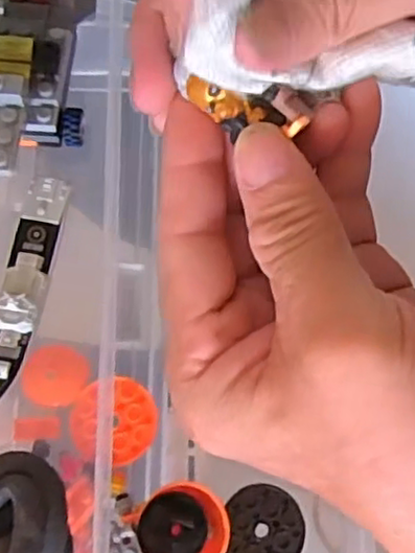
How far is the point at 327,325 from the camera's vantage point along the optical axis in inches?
6.73

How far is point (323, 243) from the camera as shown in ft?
0.612

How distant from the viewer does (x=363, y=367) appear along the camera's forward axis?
0.169 m

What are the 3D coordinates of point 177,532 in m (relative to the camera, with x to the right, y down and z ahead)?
(-0.010, 0.087, 0.248)

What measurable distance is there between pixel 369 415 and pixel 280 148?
3.02 inches

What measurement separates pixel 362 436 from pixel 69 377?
131mm

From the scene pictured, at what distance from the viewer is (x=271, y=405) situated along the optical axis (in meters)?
0.190

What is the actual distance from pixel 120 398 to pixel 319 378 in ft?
0.378

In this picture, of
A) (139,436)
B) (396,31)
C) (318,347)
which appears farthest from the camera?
(139,436)

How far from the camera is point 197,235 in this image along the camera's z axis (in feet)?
0.689

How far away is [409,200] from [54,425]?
0.225 m

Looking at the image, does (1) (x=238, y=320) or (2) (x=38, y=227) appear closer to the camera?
(1) (x=238, y=320)

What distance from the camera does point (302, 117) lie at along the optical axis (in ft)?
0.646

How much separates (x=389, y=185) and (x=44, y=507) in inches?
10.00

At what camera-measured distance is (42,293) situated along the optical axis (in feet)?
0.776

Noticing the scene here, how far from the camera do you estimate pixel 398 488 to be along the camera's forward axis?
0.178 meters

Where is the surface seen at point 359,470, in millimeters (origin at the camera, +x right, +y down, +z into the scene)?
(39, 49, 180)

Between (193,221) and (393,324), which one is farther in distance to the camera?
(193,221)

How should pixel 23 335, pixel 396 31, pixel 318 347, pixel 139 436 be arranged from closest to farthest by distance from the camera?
pixel 318 347 → pixel 396 31 → pixel 23 335 → pixel 139 436

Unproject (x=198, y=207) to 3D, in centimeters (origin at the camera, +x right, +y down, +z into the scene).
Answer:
(-0.3, -2.1, 21.1)

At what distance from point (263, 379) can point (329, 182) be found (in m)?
0.072

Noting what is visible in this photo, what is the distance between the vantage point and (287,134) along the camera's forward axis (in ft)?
0.650

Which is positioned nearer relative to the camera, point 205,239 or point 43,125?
point 205,239
